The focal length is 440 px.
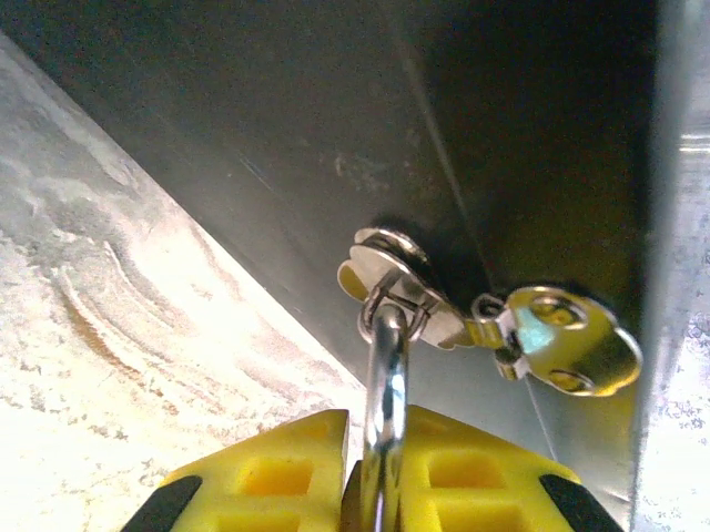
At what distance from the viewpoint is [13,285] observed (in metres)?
0.072

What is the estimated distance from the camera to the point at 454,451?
70 mm

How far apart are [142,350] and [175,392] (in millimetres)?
14

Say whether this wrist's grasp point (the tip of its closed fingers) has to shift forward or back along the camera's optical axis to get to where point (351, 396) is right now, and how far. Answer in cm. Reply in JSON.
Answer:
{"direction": "forward", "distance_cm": 5.9}

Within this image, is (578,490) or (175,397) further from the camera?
(175,397)

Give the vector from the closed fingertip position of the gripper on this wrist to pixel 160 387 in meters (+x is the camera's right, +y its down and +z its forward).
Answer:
(-0.046, -0.008, 0.004)

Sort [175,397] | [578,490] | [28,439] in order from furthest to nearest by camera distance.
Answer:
[175,397] → [28,439] → [578,490]

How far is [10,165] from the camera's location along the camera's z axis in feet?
0.226

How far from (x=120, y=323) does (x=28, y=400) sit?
20mm

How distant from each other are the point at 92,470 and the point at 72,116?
0.227 feet

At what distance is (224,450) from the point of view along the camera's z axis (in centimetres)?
7.1

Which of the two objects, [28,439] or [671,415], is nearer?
[28,439]

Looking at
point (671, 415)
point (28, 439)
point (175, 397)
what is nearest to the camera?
point (28, 439)

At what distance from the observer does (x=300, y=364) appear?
129mm

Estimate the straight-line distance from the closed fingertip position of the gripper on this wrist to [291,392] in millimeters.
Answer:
42

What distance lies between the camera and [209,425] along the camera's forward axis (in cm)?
10.8

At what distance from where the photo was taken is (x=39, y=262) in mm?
74

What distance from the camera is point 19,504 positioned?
3.13 inches

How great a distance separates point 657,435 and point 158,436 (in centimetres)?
68.4

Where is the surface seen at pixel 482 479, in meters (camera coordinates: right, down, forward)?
(0.020, 0.034, 0.070)

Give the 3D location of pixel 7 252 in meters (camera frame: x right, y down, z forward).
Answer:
(-0.058, -0.002, 0.071)

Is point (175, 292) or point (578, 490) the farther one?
point (175, 292)

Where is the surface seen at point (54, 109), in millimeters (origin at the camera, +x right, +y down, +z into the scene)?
(-51, -26, 72)

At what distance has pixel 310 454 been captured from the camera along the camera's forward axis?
0.227 feet

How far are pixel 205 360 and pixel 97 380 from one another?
0.079 feet

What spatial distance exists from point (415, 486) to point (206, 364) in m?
0.063

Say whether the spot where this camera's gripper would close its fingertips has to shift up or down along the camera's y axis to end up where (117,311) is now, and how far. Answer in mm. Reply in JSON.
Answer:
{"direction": "up", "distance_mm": 26}
